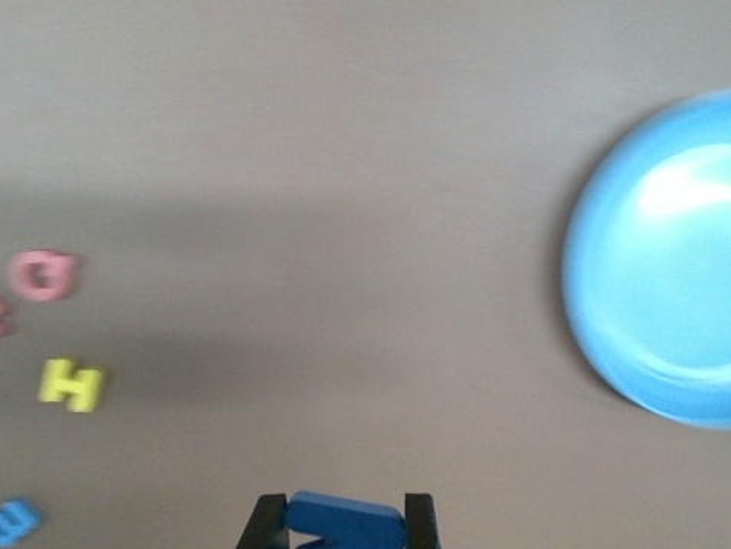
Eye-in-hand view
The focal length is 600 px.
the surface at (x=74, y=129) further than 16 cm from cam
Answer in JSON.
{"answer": true}
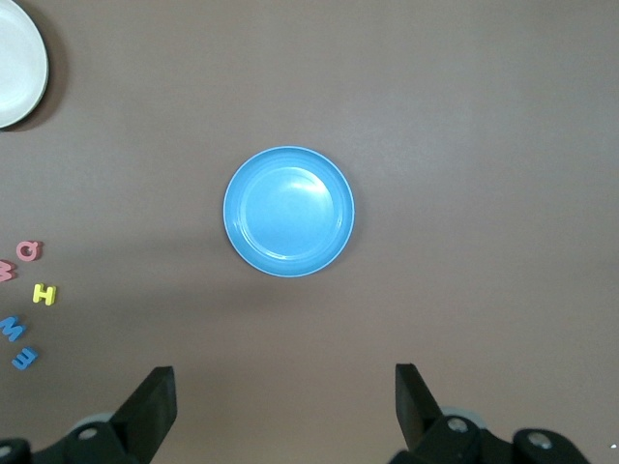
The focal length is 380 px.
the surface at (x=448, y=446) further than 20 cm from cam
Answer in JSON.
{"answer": false}
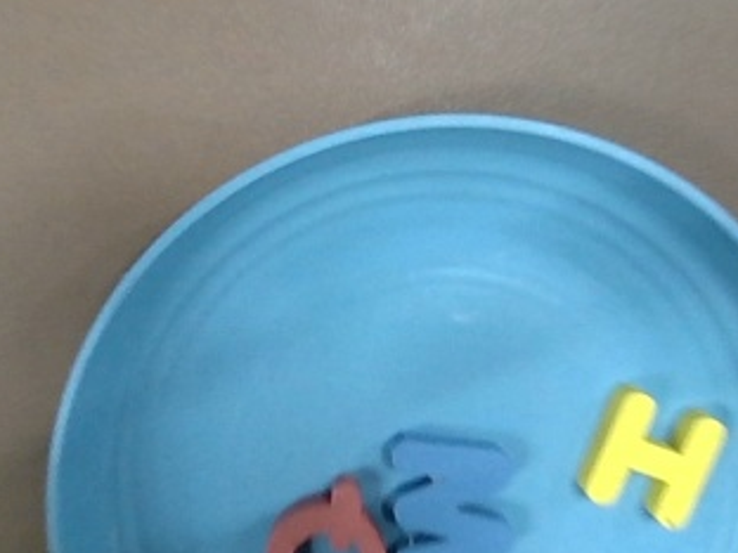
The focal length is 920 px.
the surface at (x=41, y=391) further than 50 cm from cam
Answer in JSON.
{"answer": false}
